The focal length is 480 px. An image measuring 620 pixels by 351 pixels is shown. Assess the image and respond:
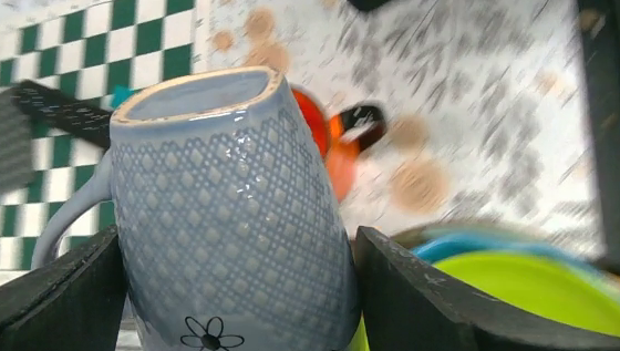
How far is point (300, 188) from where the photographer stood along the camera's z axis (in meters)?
0.112

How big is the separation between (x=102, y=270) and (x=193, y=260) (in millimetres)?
26

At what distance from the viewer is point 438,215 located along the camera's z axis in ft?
1.175

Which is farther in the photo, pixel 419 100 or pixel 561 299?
pixel 419 100

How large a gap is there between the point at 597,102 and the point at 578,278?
14.0 centimetres

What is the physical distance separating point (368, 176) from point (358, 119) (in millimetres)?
78

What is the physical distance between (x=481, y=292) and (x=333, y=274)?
0.037 meters

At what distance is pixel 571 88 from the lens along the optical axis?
1.134 ft

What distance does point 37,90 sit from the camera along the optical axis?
47.7 centimetres

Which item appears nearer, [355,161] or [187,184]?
[187,184]

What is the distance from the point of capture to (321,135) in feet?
1.010

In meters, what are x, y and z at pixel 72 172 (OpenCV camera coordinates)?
(-0.254, -0.004, 0.482)

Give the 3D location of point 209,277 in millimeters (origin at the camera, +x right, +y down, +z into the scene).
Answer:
(-23, 23, 107)

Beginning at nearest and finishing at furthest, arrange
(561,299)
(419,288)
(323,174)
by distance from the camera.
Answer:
(419,288) → (323,174) → (561,299)

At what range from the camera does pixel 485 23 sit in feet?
1.221

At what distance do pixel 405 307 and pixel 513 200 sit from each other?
264 mm

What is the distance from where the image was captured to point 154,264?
0.109m

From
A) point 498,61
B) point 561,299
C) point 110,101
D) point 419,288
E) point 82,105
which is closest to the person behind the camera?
point 419,288

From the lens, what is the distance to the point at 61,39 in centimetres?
52.4

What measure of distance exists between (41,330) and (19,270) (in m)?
0.493

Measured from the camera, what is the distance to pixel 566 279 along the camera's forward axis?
0.261 meters

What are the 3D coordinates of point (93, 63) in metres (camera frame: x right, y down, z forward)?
(-0.239, -0.124, 0.499)

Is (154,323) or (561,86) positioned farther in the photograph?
(561,86)
